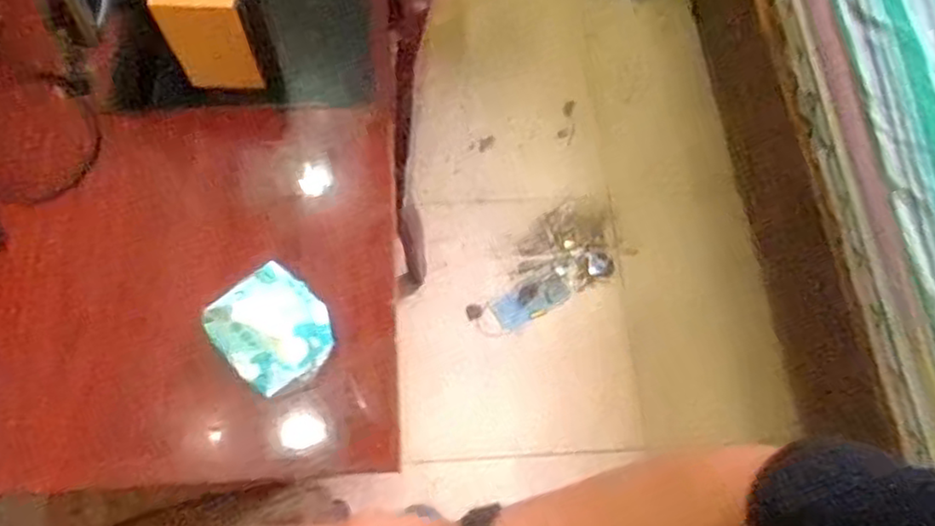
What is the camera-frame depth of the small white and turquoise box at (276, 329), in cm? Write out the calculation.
Opposite edges: (234, 285), (311, 377)
Real size parallel to the image plane ≈ 12.9 cm
Apparent size = √((311 - 234)² + (377 - 285)²) = 120 px
Focal length ≈ 680 px
Distance = focal length × real size / apparent size = 680 × 12.9 / 120 = 73.1 cm
